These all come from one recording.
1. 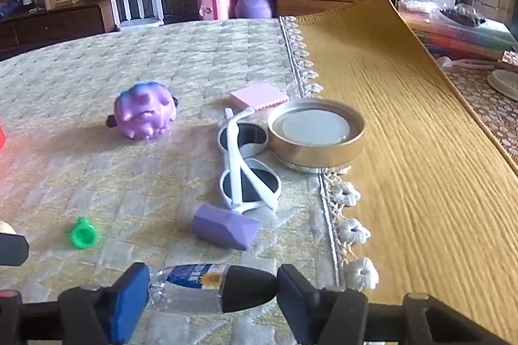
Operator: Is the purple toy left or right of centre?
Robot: left
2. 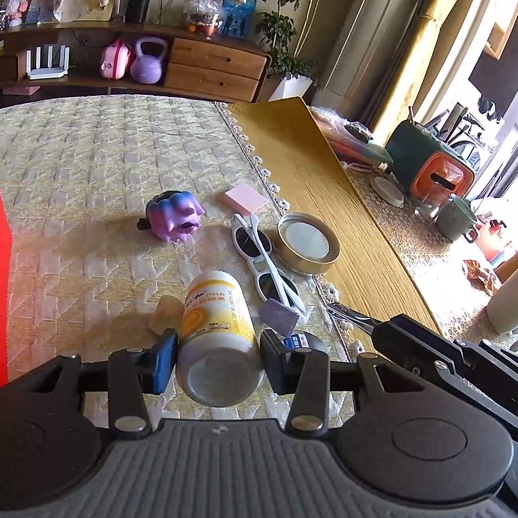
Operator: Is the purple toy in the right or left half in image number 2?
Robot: left
